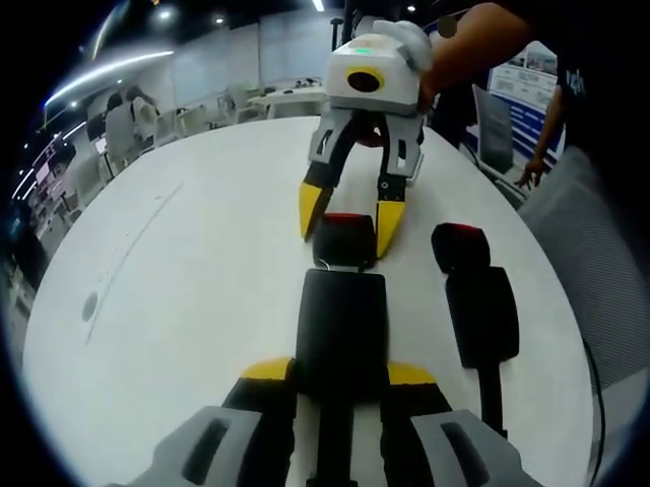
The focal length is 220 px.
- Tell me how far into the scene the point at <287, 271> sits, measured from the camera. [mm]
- Approximately 174 mm.
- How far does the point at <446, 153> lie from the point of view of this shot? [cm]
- Approximately 39.4 cm.
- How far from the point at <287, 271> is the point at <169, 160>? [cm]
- Approximately 55.2 cm.
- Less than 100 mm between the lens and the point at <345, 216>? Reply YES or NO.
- NO.
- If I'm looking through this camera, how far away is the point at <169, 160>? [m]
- Approximately 0.406 m.
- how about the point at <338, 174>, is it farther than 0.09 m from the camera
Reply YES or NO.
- YES.
